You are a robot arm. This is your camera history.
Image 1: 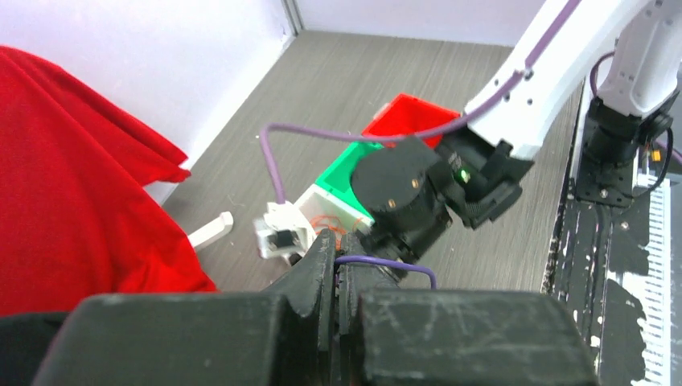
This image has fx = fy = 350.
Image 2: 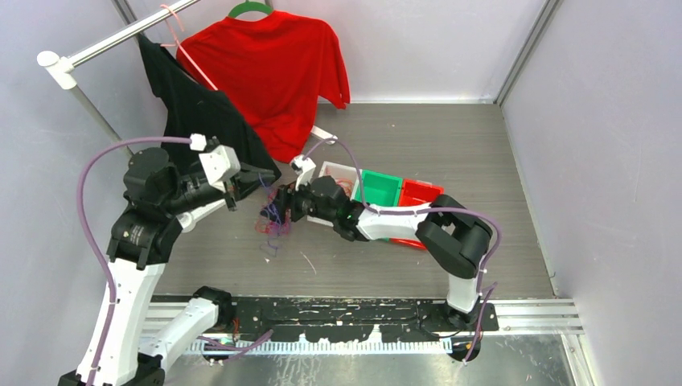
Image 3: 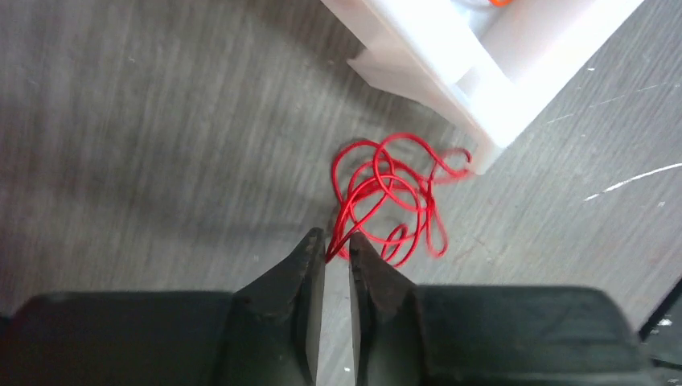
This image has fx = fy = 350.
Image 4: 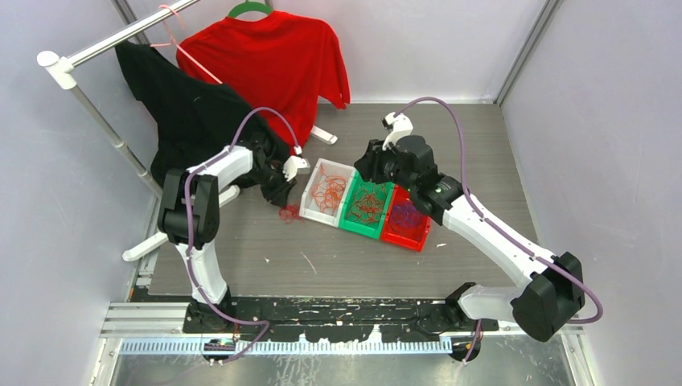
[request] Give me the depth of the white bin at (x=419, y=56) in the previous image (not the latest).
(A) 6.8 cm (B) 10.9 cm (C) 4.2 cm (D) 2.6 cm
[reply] (A) 6.8 cm
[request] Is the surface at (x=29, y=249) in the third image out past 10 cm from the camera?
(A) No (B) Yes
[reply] (B) Yes
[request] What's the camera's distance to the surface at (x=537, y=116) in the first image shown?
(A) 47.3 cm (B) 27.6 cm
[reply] (B) 27.6 cm
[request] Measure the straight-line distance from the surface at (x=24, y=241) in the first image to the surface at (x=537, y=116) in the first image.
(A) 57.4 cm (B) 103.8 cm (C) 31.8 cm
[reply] (A) 57.4 cm
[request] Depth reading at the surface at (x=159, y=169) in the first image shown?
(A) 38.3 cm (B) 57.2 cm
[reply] (B) 57.2 cm
